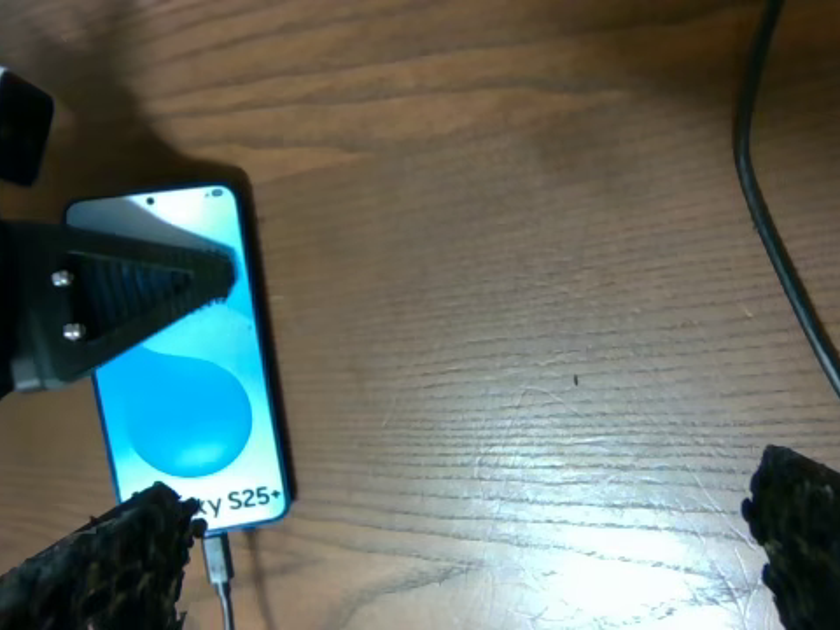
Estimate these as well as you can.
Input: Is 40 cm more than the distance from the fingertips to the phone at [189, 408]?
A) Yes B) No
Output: A
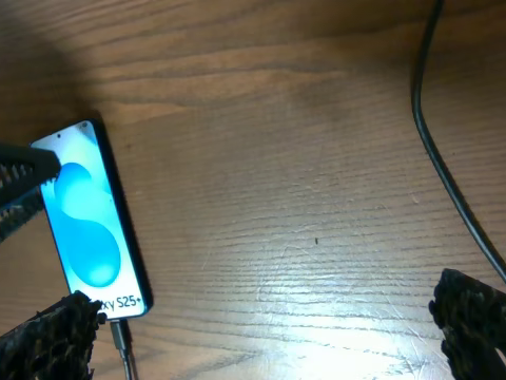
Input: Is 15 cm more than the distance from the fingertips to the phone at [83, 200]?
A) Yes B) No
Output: B
